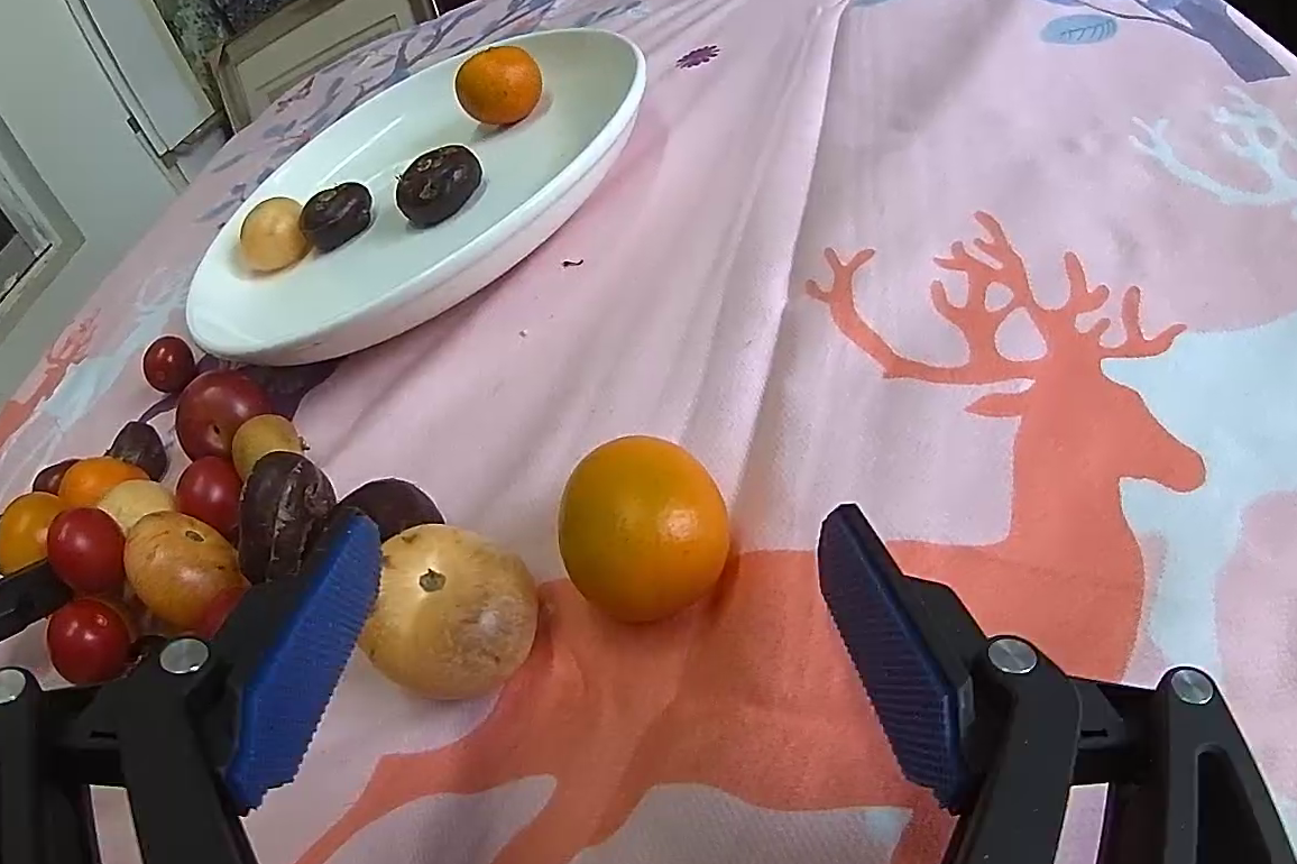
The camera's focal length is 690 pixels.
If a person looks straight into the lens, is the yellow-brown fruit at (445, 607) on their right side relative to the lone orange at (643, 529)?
yes
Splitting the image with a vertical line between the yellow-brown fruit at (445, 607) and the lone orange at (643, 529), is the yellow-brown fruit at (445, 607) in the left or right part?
left
